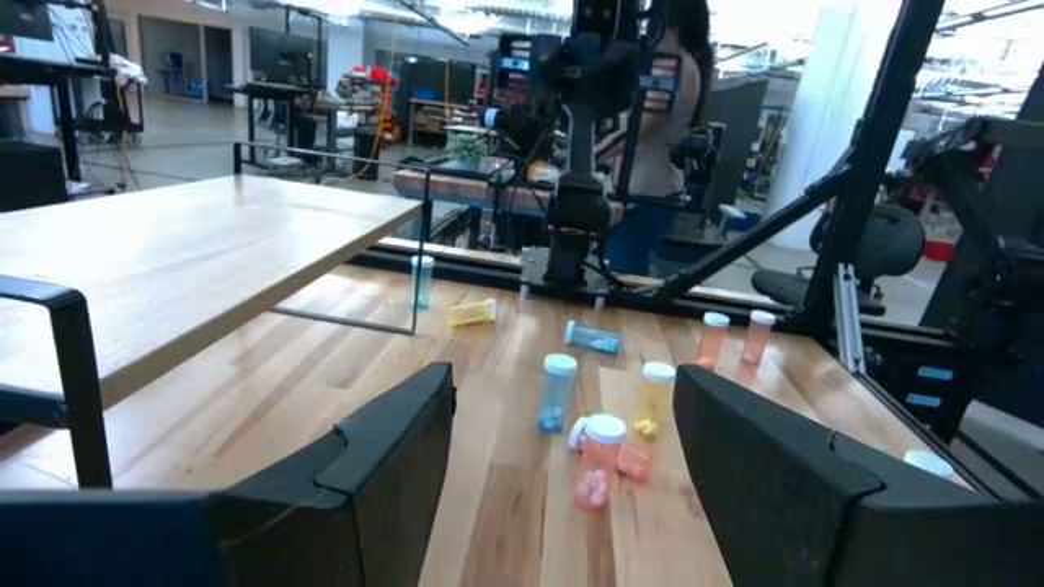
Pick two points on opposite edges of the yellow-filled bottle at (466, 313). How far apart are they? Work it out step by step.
Actual size ≈ 6.1 cm
Endpoints: (447, 316), (497, 309)
Apparent size = √((497 − 447)² + (316 − 309)²) = 50 px
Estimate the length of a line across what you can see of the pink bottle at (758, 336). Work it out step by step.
Actual size ≈ 6.4 cm
Endpoints: (752, 363), (764, 311)
Apparent size = √((764 − 752)² + (363 − 311)²) = 53 px
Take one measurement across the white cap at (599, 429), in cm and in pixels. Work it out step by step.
Actual size ≈ 2.8 cm
Endpoints: (584, 429), (625, 429)
Apparent size = 625 − 584 = 41 px
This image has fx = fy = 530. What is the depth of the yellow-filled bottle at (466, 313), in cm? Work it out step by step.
Distance = focal length × actual size / apparent size = 530 × 6.1 / 50 = 64.7 cm
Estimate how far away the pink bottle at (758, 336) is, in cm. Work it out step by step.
Distance = focal length × actual size / apparent size = 530 × 6.4 / 53 = 64.0 cm
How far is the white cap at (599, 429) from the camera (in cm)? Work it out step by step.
Distance = focal length × actual size / apparent size = 530 × 2.8 / 41 = 36.2 cm
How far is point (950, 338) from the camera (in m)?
0.742
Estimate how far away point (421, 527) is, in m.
0.083
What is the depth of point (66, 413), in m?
0.159
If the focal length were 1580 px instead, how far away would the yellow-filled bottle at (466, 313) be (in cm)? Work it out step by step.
Distance = focal length × actual size / apparent size = 1580 × 6.1 / 50 = 192.8 cm
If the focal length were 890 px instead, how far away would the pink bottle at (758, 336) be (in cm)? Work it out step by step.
Distance = focal length × actual size / apparent size = 890 × 6.4 / 53 = 107.5 cm
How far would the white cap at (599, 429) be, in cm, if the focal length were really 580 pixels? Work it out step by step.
Distance = focal length × actual size / apparent size = 580 × 2.8 / 41 = 39.6 cm
